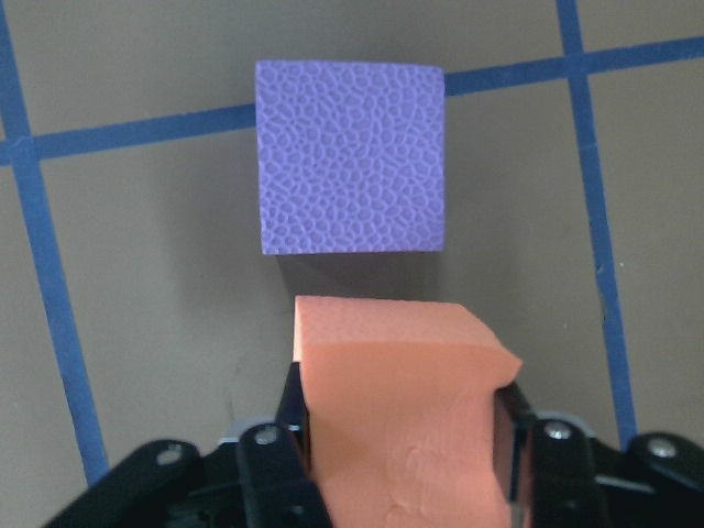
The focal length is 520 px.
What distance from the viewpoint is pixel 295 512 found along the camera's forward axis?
79 mm

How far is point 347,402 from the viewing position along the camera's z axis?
124mm

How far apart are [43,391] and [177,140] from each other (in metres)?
0.118

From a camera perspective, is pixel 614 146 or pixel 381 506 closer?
pixel 381 506

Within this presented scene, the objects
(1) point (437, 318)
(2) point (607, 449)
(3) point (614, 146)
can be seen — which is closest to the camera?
(2) point (607, 449)

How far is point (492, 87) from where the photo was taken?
229 millimetres

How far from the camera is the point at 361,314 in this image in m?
0.156

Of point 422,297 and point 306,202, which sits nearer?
point 306,202

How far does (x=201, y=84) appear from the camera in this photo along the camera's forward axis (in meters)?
0.212

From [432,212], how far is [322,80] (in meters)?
0.054

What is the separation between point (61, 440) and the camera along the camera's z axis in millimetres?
214

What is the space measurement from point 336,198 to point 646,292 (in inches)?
6.70

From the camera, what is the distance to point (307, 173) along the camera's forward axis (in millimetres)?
160

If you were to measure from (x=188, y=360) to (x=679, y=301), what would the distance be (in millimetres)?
230

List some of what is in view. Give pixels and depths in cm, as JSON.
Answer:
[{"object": "orange block", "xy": [402, 407], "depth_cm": 12.6}, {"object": "purple block", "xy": [349, 156], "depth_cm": 16.2}]

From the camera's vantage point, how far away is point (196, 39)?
0.211m

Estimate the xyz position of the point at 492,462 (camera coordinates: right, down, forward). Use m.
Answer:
(0.034, 0.051, 0.132)

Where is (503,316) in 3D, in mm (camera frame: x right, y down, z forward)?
(65, 25, 236)
